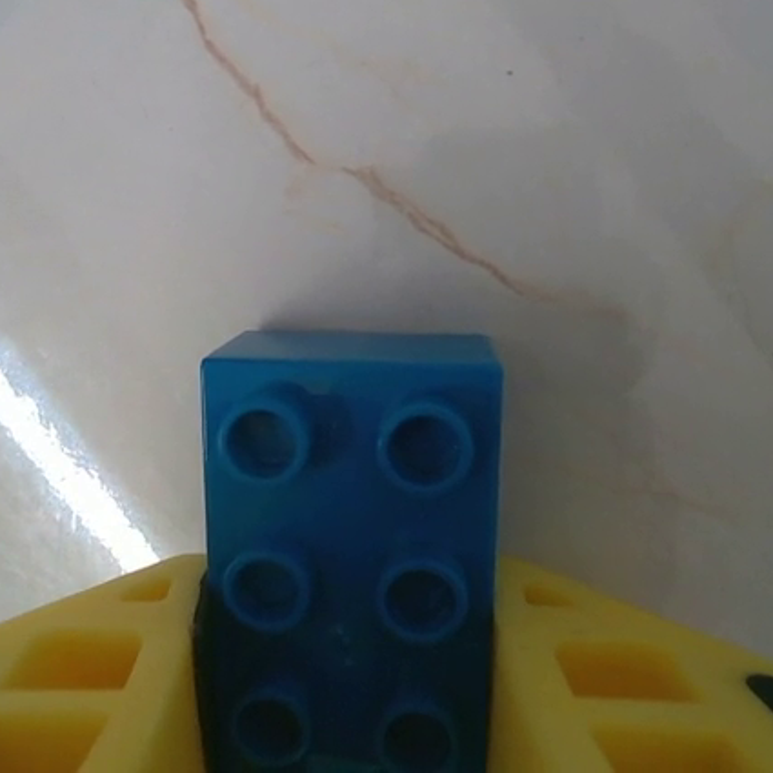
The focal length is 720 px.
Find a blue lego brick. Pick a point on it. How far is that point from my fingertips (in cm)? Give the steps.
Where the fingertips would meet: pixel (346, 592), depth: about 9.4 cm
Blue lego brick: pixel (346, 632), depth: about 7.5 cm
Ahead = object depth - fingertip depth = 7.5 - 9.4 = -1.9 cm
Right of the fingertips: about 0.0 cm
Down from the fingertips: about -0.2 cm
Straight-line distance = sqrt(ahead^2 + right^2 + down^2) = sqrt((-1.9)^2 + 0.0^2 + (-0.2)^2) = 1.9 cm
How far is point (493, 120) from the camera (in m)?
0.08
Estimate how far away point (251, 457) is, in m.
0.07
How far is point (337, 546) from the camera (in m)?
0.07
